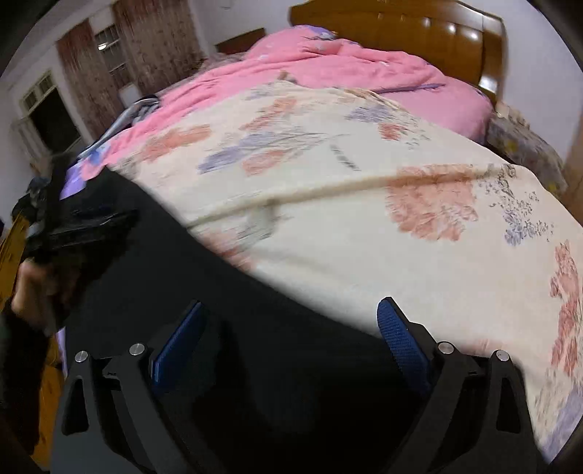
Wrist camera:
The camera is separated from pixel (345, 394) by 93mm.
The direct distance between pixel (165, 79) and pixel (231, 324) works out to 4288mm.
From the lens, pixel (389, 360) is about 98mm away.
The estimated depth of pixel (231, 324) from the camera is 130mm.
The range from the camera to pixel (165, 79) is 2599mm.
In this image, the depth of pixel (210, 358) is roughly 118mm.
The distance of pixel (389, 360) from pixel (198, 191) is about 244mm.
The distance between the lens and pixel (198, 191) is 239mm.
